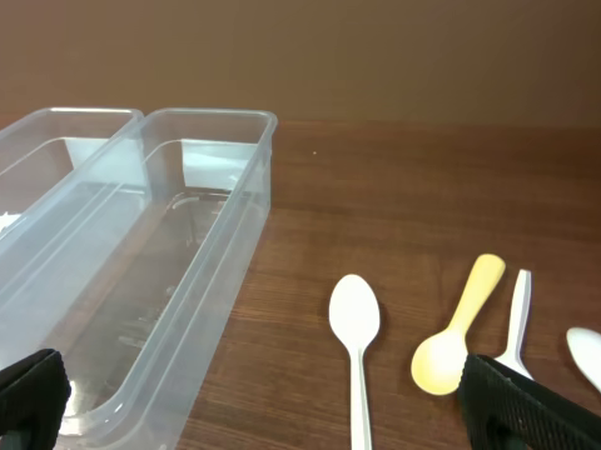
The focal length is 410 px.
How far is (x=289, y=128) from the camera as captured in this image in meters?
0.581

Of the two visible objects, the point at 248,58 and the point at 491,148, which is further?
the point at 248,58

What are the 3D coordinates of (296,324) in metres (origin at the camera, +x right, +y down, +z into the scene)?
(-0.004, 0.075, 0.307)

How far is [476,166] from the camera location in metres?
0.492

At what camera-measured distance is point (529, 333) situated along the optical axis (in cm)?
30.5

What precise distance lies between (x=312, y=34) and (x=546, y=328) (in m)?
0.429

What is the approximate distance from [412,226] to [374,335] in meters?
0.140

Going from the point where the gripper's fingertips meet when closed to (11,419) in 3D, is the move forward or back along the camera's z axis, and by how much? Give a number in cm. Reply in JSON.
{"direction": "back", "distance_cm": 2.4}

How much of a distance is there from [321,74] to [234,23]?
0.445 ft

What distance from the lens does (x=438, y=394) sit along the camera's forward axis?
0.844ft

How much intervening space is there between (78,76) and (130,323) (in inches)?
19.41

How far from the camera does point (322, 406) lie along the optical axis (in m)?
0.256

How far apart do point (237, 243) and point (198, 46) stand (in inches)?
14.81

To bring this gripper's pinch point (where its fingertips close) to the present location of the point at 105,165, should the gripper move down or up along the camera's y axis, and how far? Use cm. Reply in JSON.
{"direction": "up", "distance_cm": 8.9}

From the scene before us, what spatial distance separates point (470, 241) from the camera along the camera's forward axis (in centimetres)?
38.5

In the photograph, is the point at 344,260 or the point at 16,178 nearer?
the point at 344,260

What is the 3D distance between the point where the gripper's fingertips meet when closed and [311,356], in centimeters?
19.9

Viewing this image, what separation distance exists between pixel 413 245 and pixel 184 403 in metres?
0.238

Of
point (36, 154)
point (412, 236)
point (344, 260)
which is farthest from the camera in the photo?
point (36, 154)

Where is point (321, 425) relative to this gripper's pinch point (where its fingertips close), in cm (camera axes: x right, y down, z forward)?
(2.1, 8.7, 15.2)

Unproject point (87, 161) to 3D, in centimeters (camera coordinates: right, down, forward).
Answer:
(-18.4, -5.5, 33.4)

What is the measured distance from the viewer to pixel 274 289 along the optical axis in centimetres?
33.4

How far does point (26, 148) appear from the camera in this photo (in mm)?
408

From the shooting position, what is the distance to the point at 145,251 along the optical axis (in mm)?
366

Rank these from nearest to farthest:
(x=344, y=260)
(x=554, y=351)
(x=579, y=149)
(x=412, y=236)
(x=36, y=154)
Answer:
(x=554, y=351) → (x=344, y=260) → (x=412, y=236) → (x=36, y=154) → (x=579, y=149)

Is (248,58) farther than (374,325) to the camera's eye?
Yes

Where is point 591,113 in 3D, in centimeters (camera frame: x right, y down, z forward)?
(37.5, -14.6, 55.8)
